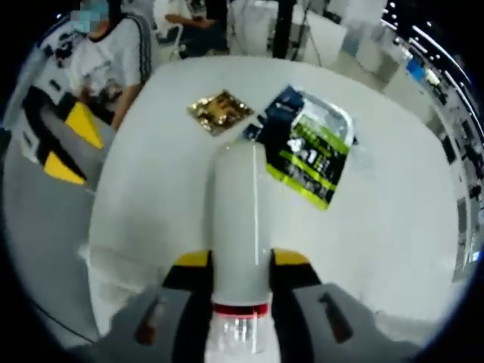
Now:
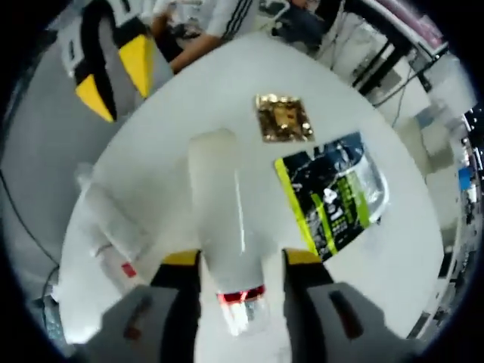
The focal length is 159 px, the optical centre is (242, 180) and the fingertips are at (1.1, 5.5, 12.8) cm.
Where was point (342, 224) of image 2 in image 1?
[323, 161]
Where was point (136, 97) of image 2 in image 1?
[96, 154]
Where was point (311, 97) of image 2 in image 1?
[233, 83]
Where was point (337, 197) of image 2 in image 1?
[302, 142]
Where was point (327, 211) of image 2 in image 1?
[302, 158]
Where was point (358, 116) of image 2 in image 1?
[283, 75]
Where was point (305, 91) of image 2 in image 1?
[226, 82]
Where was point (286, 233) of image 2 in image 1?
[274, 199]
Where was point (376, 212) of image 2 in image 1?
[347, 136]
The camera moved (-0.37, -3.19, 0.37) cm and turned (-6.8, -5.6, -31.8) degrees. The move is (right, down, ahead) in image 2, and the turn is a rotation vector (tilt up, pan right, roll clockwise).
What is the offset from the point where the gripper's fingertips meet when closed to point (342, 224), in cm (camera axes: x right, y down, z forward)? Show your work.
Same point in image 1: (323, 161)
Lens distortion: too large to triangulate
Estimated depth ≈ 14.2 cm
Right of the camera ≈ 10.9 cm
Down from the camera ≈ 4.8 cm
Offset = (right, down, depth) - fingertips = (10.9, 4.8, 14.2) - (1.1, 5.5, 12.8) = (9.8, -0.7, 1.4) cm
Is that point where the fingertips would close? no
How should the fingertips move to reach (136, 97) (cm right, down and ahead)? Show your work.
Same point in image 1: (96, 154)
Lens distortion: too large to triangulate
Estimated depth ≈ 15.5 cm
Right of the camera ≈ -14.1 cm
Down from the camera ≈ -11.0 cm
Offset = (right, down, depth) - fingertips = (-14.1, -11.0, 15.5) - (1.1, 5.5, 12.8) = (-15.2, -16.5, 2.7) cm
Is that point where the fingertips would close? no
